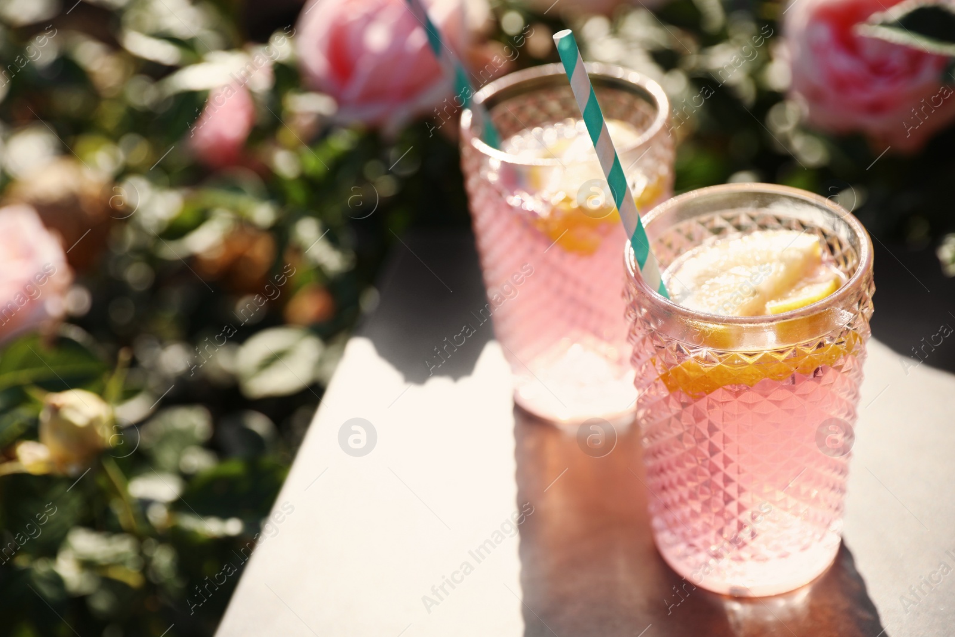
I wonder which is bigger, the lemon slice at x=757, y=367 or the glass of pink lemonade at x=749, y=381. the glass of pink lemonade
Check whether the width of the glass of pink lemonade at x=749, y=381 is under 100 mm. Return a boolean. true
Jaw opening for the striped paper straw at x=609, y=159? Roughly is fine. 6 mm
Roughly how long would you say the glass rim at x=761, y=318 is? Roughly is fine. 82 mm
